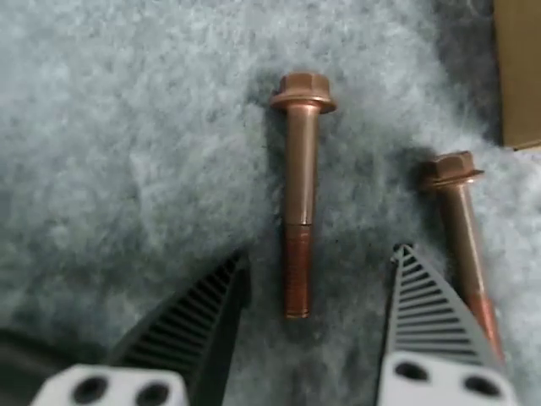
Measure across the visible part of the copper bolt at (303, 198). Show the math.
Physical span ≈ 8.1 cm
Edges: (303, 73), (303, 317)
Apparent span = 317 - 73 = 244 px
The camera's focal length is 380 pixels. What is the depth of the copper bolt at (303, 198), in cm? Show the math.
Distance from the camera = focal length * physical span / apparent span = 380 * 8.1 / 244 = 12.6 cm
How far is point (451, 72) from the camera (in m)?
0.146
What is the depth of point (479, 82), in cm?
14.8
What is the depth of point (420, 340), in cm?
8.9
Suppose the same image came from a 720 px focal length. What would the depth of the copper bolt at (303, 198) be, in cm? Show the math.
Distance from the camera = focal length * physical span / apparent span = 720 * 8.1 / 244 = 23.9 cm
